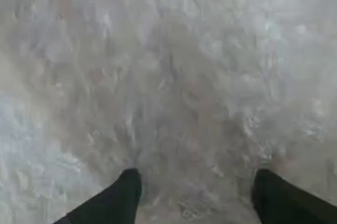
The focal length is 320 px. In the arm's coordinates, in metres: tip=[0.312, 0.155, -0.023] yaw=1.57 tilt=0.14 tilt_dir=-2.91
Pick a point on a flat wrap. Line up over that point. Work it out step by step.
Flat wrap: pixel (189, 198)
Going straight down, the gripper lands at: (197, 186)
Gap right in the image ≈ -0.003 m
Gap up in the image ≈ 0.000 m
Image right, in the arm's axes = (cos(yaw), sin(yaw)) = (cos(1.57), sin(1.57)) = (0.001, 1.000)
Image up, in the arm's axes = (-sin(yaw), cos(yaw)) = (-1.000, 0.001)
Move = gap right * image right + gap up * image up = -0.003 * (0.001, 1.000) + 0.000 * (-1.000, 0.001) = (0.000, -0.003) m
New position = tip + move = (0.312, 0.155) + (0.000, -0.003) = (0.312, 0.152) m
Length of the move = sqrt(0.000^2 + (-0.003)^2) = 0.003 m
Lined up before moving (within 0.02 m)? 0.003 < 0.02, so yes
